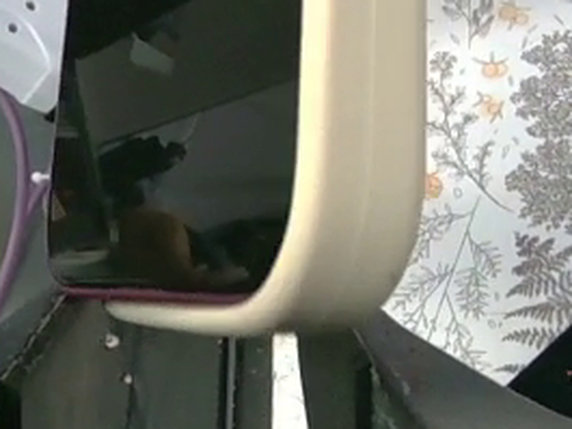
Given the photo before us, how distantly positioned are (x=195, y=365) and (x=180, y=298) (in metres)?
0.456

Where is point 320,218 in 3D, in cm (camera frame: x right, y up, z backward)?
(0.3, 0.0, -6.9)

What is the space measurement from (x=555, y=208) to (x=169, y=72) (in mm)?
448

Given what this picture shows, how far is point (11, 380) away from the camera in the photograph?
89 millimetres

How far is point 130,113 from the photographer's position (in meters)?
0.100

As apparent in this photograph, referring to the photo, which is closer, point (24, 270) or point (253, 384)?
point (253, 384)

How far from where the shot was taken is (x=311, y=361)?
0.123 meters

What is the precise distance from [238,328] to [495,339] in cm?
42.6

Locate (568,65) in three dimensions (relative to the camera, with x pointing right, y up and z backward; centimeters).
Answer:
(17.7, 9.5, -54.8)

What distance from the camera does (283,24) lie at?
73mm

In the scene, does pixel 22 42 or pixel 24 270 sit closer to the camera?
pixel 22 42

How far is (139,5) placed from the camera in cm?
10.3

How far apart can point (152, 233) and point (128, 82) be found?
2.2cm

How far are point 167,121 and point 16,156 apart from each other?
60.7 cm

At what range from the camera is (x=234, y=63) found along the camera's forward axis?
81mm

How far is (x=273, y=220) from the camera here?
0.071 m

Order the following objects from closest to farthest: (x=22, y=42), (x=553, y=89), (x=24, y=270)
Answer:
(x=22, y=42) < (x=553, y=89) < (x=24, y=270)

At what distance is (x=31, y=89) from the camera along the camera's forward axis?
1.545ft

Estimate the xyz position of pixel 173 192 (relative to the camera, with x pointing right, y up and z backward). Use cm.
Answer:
(-1.2, 0.2, -8.7)

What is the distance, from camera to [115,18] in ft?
0.359

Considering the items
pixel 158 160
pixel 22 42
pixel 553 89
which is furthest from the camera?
pixel 553 89

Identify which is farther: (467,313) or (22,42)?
(467,313)

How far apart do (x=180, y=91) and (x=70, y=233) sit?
0.100 feet
